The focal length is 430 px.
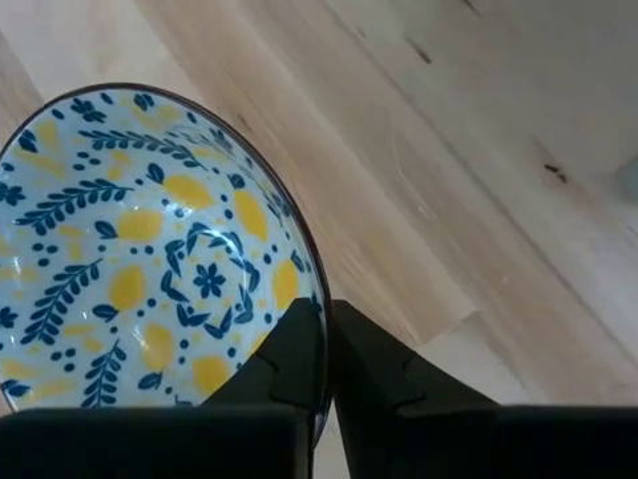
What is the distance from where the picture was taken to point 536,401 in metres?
0.186

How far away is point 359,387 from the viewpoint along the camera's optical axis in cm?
7.5

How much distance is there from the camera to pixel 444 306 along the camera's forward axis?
19.6 cm

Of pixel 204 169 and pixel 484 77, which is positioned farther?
pixel 484 77

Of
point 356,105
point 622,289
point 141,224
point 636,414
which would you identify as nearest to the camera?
point 636,414

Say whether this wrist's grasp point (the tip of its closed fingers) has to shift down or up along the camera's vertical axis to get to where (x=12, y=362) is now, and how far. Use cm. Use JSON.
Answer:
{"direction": "down", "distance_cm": 2.2}

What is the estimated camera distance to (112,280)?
0.493 ft

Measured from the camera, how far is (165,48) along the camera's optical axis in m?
0.236

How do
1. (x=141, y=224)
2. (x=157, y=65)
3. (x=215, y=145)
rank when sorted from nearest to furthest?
(x=215, y=145)
(x=141, y=224)
(x=157, y=65)

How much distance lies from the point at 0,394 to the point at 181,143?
27.2 centimetres

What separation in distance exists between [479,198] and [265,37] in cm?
13.1

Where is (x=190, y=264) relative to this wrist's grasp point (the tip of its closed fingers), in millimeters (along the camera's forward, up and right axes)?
(38, 11, -45)

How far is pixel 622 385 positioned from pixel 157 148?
19.4 centimetres

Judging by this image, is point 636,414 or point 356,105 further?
point 356,105

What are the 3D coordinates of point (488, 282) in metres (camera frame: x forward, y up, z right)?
(0.191, -0.018, 0.072)

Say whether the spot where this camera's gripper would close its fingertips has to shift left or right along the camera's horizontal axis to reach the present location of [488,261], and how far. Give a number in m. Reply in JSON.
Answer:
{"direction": "right", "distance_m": 0.072}

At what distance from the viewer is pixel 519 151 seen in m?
0.187

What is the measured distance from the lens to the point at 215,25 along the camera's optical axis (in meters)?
0.227

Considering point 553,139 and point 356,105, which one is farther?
point 356,105

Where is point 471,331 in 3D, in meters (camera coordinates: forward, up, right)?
(0.193, -0.040, 0.065)

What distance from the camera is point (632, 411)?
1.48 inches

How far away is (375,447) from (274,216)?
74 millimetres

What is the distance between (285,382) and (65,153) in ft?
0.359

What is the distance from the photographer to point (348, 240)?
0.208 metres

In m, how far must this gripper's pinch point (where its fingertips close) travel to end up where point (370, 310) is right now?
0.099

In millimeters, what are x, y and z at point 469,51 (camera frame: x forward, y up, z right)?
(192, 81, 64)
